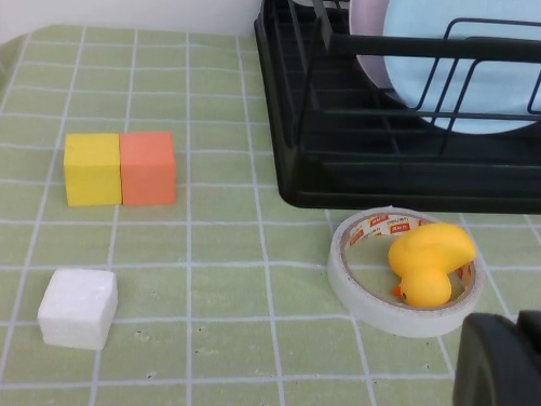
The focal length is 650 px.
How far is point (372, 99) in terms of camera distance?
1.890 feet

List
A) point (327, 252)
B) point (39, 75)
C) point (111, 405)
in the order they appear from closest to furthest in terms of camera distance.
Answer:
point (111, 405) → point (327, 252) → point (39, 75)

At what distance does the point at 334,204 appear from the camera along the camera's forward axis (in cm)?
46.9

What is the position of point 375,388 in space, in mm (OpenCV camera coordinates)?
(57, 101, 360)

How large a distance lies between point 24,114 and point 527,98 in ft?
1.336

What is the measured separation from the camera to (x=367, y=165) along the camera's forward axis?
45.7cm

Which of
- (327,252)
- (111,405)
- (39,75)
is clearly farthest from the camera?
(39,75)

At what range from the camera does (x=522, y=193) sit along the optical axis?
48.1cm

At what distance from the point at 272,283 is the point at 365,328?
0.063 m

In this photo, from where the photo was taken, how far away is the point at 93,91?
1.853 ft

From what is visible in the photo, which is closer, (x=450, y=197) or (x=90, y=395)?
(x=90, y=395)

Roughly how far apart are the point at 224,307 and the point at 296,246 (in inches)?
2.88

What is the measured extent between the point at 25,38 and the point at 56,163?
0.708ft

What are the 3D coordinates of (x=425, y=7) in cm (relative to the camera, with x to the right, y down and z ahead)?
(11.7, -14.8, 49.7)

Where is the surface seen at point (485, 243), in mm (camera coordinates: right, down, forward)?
(149, 28, 458)

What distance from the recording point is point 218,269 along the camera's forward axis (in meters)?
0.415

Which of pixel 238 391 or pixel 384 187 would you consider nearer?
pixel 238 391

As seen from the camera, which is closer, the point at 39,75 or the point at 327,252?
the point at 327,252

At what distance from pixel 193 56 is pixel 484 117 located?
0.280 m

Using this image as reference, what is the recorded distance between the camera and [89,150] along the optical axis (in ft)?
1.435

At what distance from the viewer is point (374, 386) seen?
0.361 metres

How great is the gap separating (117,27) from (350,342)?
434mm

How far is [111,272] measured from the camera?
0.371 metres
